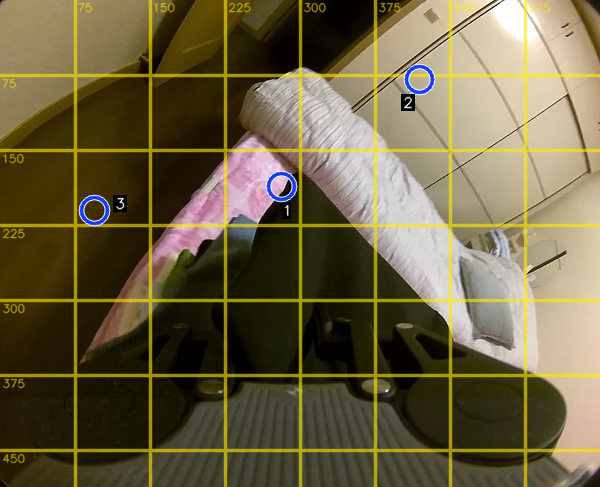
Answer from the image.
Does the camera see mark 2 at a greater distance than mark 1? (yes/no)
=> yes
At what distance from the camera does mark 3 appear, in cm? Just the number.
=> 82.3
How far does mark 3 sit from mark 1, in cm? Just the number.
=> 71.3
